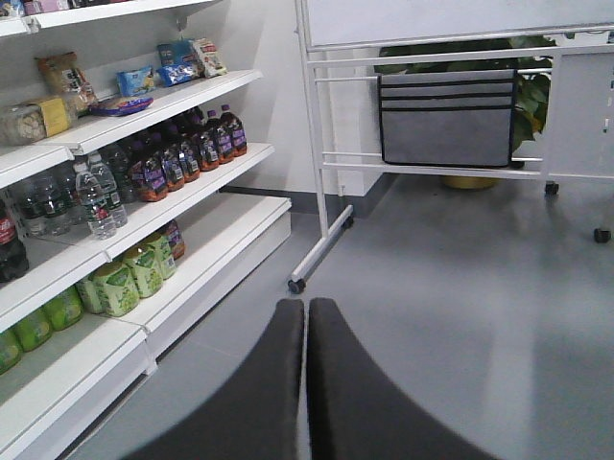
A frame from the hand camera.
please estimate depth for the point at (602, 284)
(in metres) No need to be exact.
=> Roughly 1.55 metres.
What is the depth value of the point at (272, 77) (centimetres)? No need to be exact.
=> Roughly 205 centimetres.
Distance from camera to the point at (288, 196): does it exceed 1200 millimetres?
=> Yes.
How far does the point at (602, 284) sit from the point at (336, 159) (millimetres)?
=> Roughly 1079 millimetres.
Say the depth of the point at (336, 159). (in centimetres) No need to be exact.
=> Roughly 207 centimetres.
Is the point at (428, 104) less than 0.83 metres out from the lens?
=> No.
